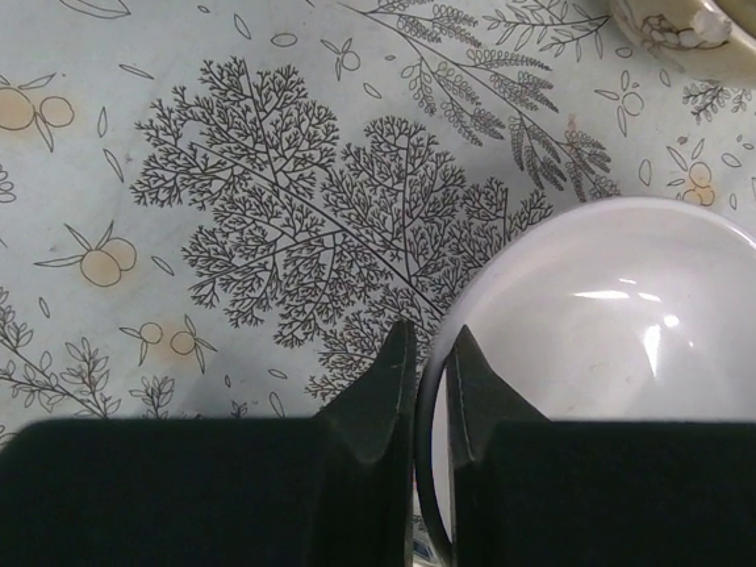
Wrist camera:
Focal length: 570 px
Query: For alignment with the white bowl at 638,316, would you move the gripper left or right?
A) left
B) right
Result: B) right
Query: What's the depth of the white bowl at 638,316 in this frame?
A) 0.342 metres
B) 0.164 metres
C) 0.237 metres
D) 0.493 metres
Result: B) 0.164 metres
